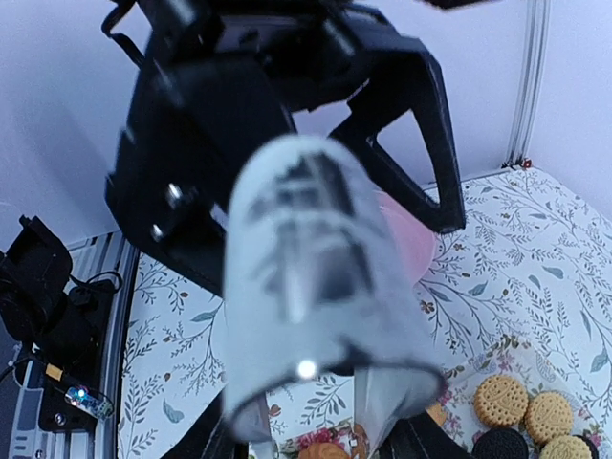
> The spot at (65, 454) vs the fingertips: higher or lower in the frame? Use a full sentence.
In the frame, the spot at (65, 454) appears lower than the fingertips.
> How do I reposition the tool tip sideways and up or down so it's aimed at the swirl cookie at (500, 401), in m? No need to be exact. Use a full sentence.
The planar move that aligns the end effector with the swirl cookie at (500, 401) is 0.15 m to the right and 0.13 m down.
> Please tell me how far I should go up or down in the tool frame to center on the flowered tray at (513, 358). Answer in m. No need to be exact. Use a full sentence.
For the arm to point straight at the flowered tray at (513, 358), its up/down shift in the gripper's own frame is 0.13 m down.
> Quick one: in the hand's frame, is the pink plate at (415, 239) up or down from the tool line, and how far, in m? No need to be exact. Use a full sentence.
In the gripper's frame, the vertical correction needed to align with the pink plate at (415, 239) is 0.08 m down.
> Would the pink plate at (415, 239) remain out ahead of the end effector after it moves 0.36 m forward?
no
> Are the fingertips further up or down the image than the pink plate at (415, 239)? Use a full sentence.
In the image, the fingertips appear further down.
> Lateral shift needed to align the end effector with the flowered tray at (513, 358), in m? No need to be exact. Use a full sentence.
Measured left/right from the fingertips, the flowered tray at (513, 358) sits 0.19 m to the right.
